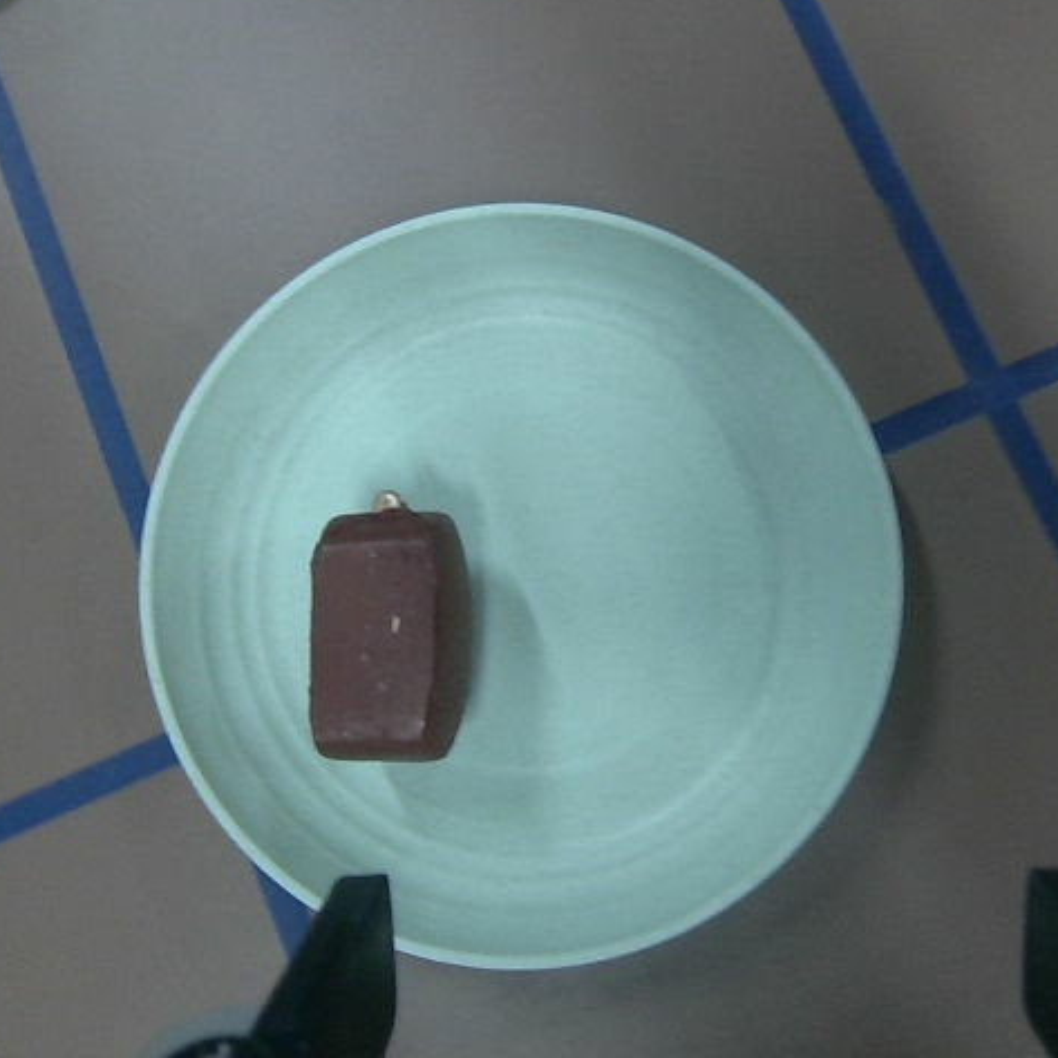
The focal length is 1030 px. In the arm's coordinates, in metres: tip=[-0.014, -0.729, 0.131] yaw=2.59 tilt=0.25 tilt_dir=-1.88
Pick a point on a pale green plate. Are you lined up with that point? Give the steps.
Pale green plate: at (652, 459)
Spot straight below the gripper: (695, 799)
Gap right in the image ≈ -0.010 m
Gap up in the image ≈ 0.093 m
Image right, in the arm's axes = (cos(yaw), sin(yaw)) = (cos(2.59), sin(2.59)) = (-0.852, 0.524)
Image up, in the arm's axes = (-sin(yaw), cos(yaw)) = (-0.524, -0.852)
Move = gap right × image right + gap up × image up = -0.010 × (-0.852, 0.524) + 0.093 × (-0.524, -0.852) = (-0.040, -0.084) m
New position = tip + move = (-0.014, -0.729) + (-0.040, -0.084) = (-0.054, -0.813) m
Length of the move = √((-0.040)² + (-0.084)²) = 0.093 m
Lined up (within 0.02 m)? 0.093 ≥ 0.02, so no
